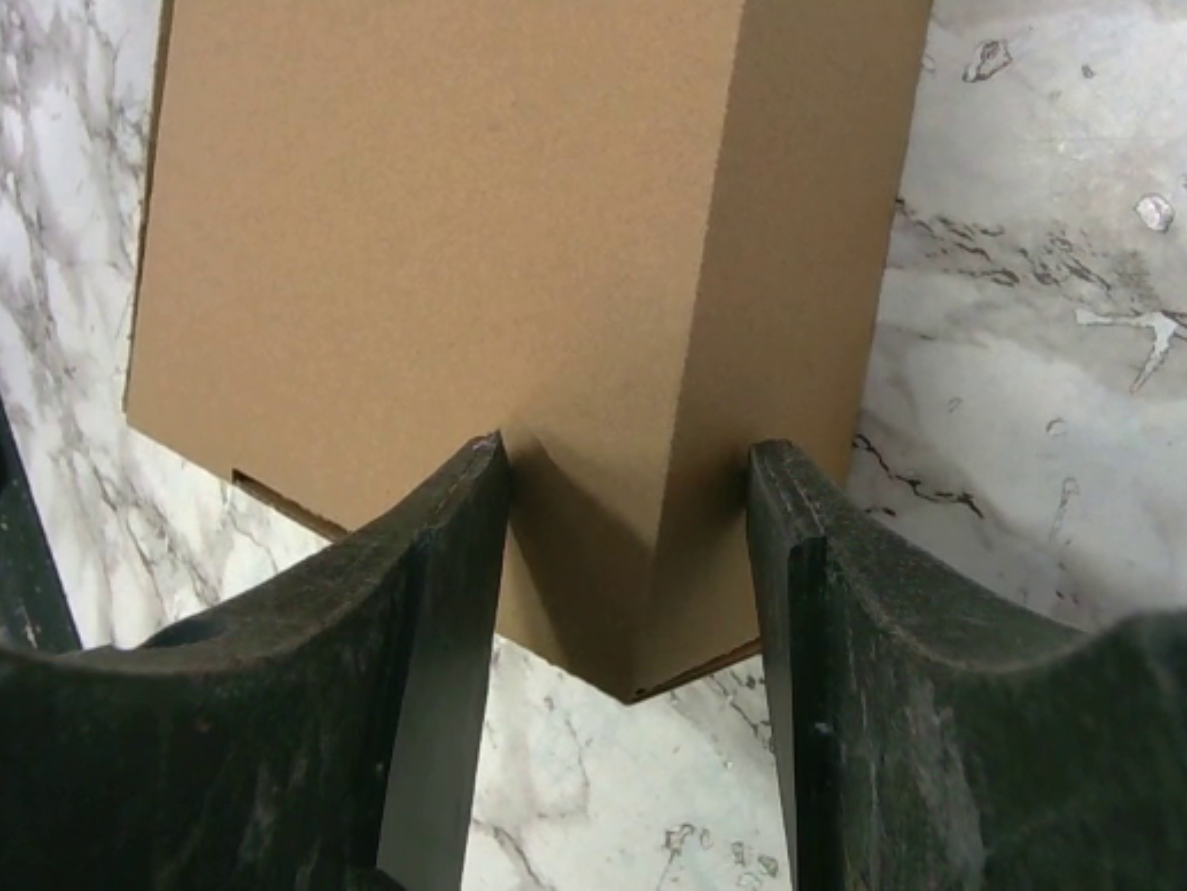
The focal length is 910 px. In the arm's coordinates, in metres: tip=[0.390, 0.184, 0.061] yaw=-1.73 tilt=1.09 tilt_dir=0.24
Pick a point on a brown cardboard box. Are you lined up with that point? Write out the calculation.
Brown cardboard box: pixel (538, 88)
Spot straight below the gripper: (631, 454)
Gap right in the image ≈ -0.009 m
Gap up in the image ≈ 0.059 m
Image right, in the arm's axes = (cos(yaw), sin(yaw)) = (cos(-1.73), sin(-1.73)) = (-0.159, -0.987)
Image up, in the arm's axes = (-sin(yaw), cos(yaw)) = (0.987, -0.159)
Move = gap right × image right + gap up × image up = -0.009 × (-0.159, -0.987) + 0.059 × (0.987, -0.159) = (0.060, 0.000) m
New position = tip + move = (0.390, 0.184) + (0.060, 0.000) = (0.450, 0.184) m
Distance to move = √(0.060² + 0.000²) = 0.060 m
Lined up (within 0.02 m)? 0.060 ≥ 0.02, so no
